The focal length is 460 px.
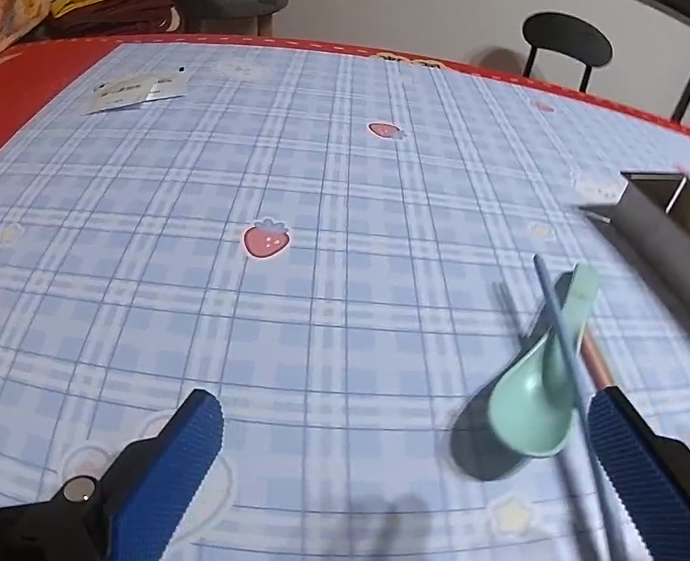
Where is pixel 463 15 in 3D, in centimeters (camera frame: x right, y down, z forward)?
(30.8, -73.5, 108.6)

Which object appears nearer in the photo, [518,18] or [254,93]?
[254,93]

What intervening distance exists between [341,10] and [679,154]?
959 millimetres

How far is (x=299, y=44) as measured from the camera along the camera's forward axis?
1.603 ft

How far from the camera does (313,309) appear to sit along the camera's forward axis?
0.701ft

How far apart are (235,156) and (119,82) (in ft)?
0.60

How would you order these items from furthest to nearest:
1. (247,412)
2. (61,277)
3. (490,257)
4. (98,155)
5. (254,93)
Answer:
1. (254,93)
2. (98,155)
3. (490,257)
4. (61,277)
5. (247,412)

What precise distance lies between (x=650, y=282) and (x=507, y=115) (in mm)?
235

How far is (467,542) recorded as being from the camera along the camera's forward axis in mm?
141

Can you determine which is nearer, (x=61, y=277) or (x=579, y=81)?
(x=61, y=277)

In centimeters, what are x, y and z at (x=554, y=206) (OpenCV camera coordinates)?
(15.1, -5.4, 30.5)

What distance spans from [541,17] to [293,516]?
1198 millimetres

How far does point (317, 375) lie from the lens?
18.8 cm

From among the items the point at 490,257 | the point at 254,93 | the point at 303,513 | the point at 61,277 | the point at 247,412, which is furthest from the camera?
the point at 254,93

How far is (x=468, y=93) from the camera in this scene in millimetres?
442

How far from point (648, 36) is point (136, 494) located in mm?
1611

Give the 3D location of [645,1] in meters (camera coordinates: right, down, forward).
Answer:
(0.890, -0.862, 0.979)

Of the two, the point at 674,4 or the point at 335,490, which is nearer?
the point at 335,490

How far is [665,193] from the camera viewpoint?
11.93 inches

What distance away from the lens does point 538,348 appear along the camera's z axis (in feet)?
0.63

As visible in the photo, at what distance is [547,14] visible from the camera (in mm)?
926

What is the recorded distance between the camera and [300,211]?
0.26m

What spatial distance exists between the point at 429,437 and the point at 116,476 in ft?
0.42
